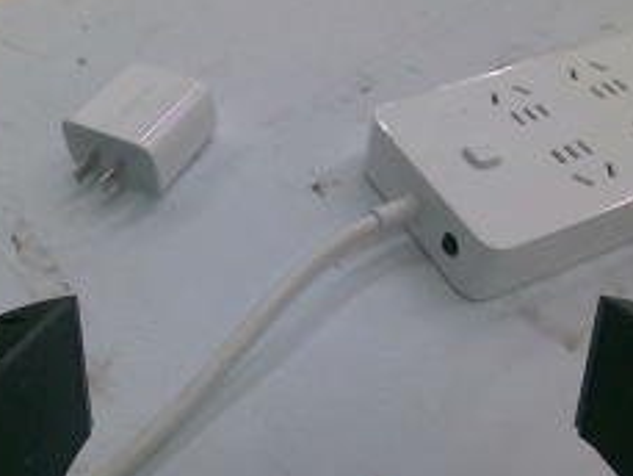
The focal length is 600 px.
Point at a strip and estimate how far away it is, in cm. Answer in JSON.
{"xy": [603, 136], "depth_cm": 23.5}
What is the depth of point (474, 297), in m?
0.222
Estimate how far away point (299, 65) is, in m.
0.310
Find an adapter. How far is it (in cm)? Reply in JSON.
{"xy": [139, 125], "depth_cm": 24.3}
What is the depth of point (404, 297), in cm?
22.5
